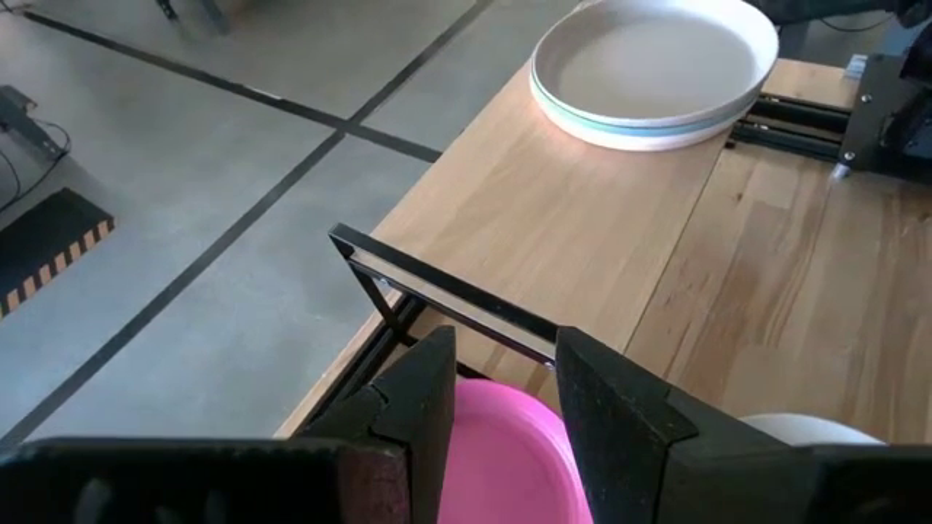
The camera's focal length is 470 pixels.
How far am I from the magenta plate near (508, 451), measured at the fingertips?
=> approx 30.7 centimetres
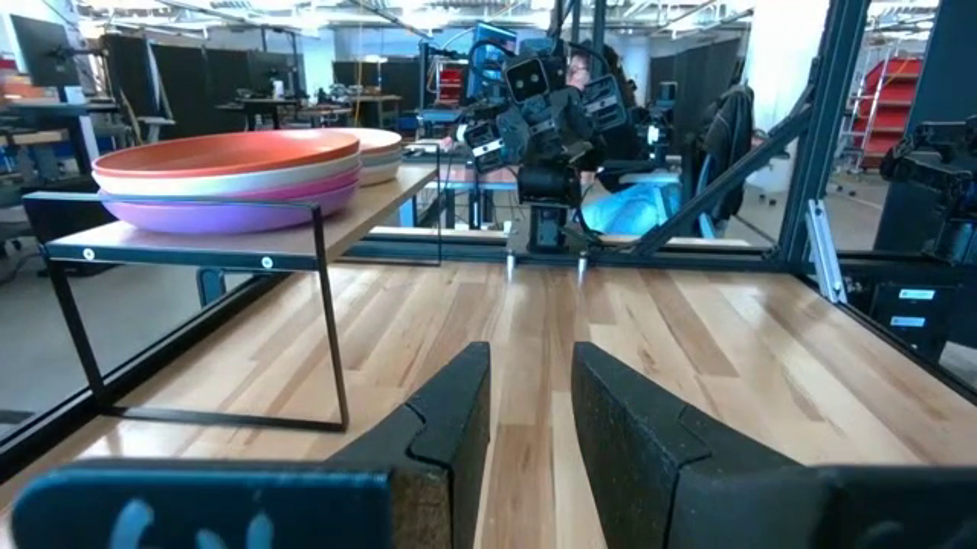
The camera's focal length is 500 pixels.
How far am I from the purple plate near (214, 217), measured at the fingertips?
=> approx 30.3 centimetres
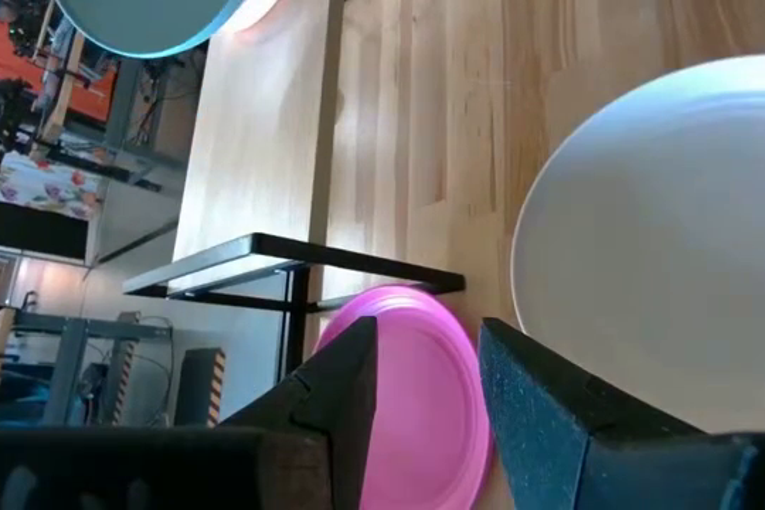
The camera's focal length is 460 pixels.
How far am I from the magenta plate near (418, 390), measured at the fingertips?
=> approx 26.2 centimetres
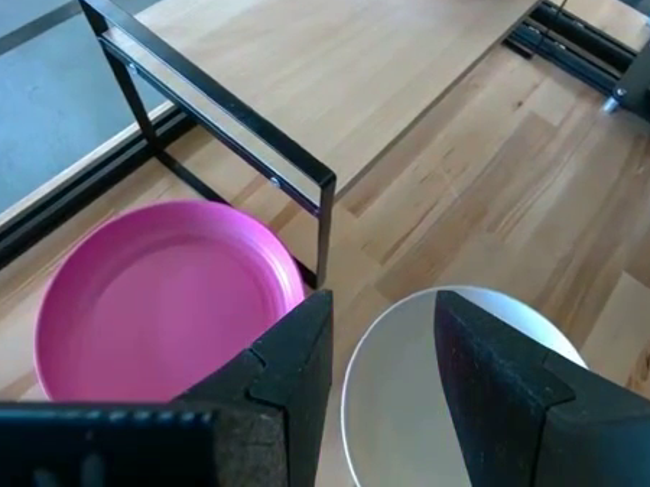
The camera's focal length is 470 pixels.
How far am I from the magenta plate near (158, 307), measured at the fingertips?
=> approx 31.3 centimetres
